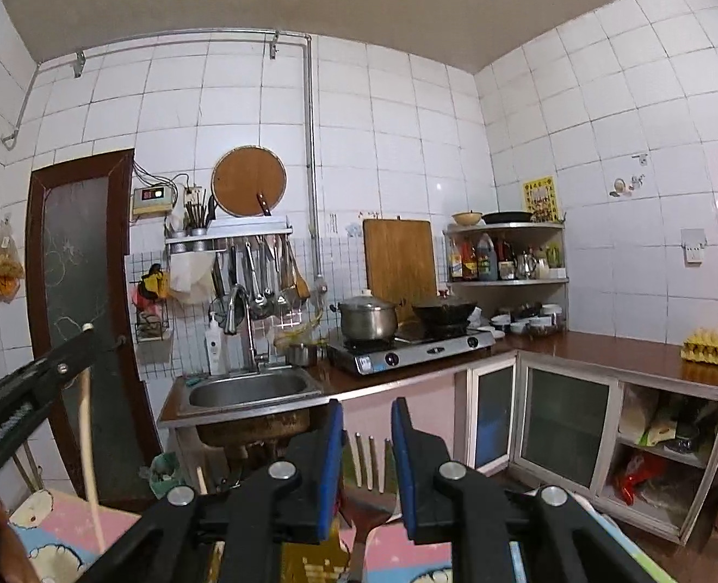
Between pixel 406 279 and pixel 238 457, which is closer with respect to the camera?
pixel 238 457

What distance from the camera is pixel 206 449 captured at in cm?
138.5

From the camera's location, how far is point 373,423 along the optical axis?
1.18m

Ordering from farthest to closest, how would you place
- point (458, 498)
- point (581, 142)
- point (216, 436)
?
point (581, 142)
point (216, 436)
point (458, 498)

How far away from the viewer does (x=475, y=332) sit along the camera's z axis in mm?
1500

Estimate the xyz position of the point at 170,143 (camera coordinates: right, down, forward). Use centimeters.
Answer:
(-92.4, -74.7, 135.0)

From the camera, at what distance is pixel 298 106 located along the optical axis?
1612mm

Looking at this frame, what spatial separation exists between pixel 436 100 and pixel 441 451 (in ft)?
7.88

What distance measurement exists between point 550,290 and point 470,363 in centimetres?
91.3

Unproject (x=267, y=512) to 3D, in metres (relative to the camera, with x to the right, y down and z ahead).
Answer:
(-0.019, 0.045, 0.057)

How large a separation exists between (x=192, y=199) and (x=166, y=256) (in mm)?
288

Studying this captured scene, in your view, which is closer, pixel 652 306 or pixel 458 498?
pixel 458 498

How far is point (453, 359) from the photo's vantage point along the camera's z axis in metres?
1.35

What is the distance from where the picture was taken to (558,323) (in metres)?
1.68

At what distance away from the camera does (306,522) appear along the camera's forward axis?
58 mm

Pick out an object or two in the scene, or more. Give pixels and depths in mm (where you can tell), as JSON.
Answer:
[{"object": "fork", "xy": [367, 498]}, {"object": "pot", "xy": [367, 316], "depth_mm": 1338}]

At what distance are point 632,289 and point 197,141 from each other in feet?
7.66

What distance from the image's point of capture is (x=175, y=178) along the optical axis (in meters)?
1.36
